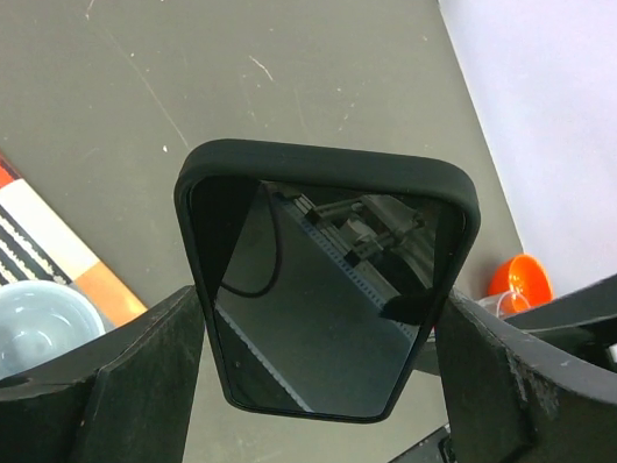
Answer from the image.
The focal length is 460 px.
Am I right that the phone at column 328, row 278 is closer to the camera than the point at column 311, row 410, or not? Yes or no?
yes

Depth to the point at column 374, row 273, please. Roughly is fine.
127mm

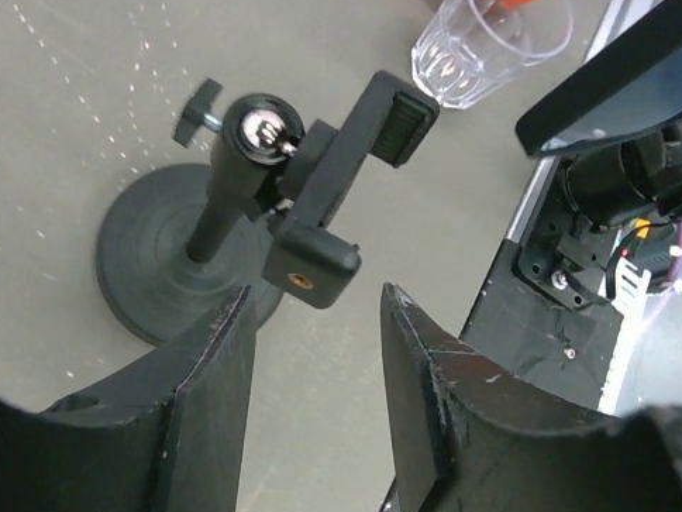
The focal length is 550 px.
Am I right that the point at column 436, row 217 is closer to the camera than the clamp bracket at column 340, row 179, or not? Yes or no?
no

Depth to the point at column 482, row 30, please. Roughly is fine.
345mm

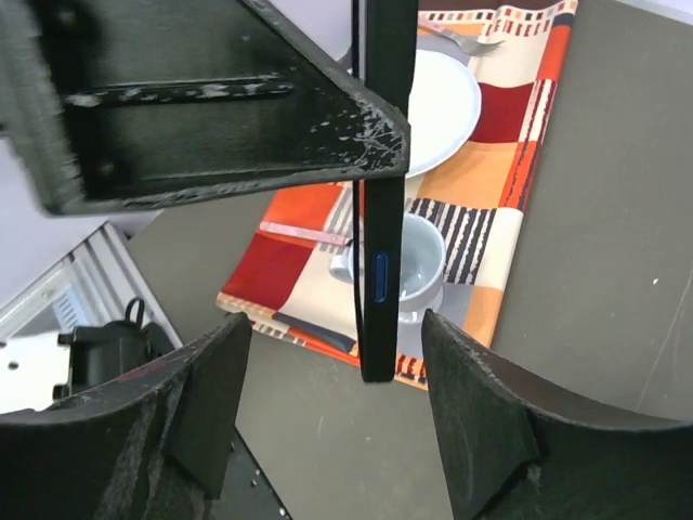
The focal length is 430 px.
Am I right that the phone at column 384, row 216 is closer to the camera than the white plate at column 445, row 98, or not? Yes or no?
yes

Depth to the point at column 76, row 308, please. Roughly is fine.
581mm

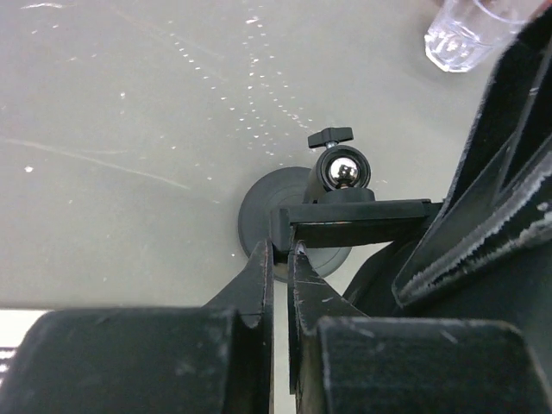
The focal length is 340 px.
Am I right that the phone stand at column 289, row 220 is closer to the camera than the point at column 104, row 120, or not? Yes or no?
yes

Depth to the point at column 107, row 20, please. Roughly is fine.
356mm

